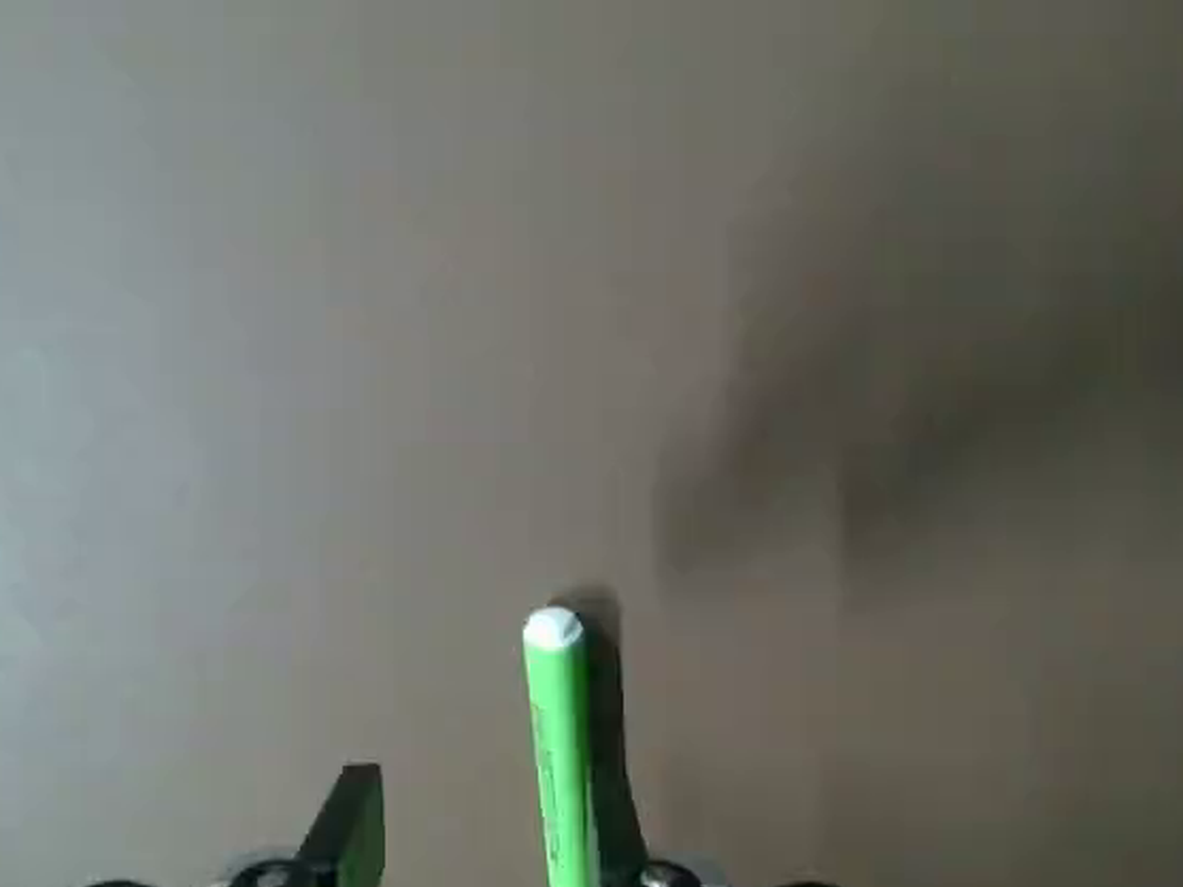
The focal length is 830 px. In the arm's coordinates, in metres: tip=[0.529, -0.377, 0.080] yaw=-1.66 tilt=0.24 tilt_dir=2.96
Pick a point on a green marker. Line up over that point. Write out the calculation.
Green marker: pixel (556, 639)
Where the gripper would land: (507, 626)
Offset right in the picture: about 0.013 m
Offset up in the picture: about 0.001 m
Picture right, in the arm's axes = (cos(yaw), sin(yaw)) = (cos(-1.66), sin(-1.66)) = (-0.089, -0.996)
Picture up, in the arm's axes = (-sin(yaw), cos(yaw)) = (0.996, -0.089)
Move = offset right * picture right + offset up * picture up = 0.013 * (-0.089, -0.996) + 0.001 * (0.996, -0.089) = (0.000, -0.013) m
Goal = tip + move = (0.529, -0.377) + (0.000, -0.013) = (0.529, -0.390) m
Distance to move = sqrt(0.000^2 + (-0.013)^2) = 0.013 m
Already lined up (within 0.02 m)? 0.013 < 0.02, so yes
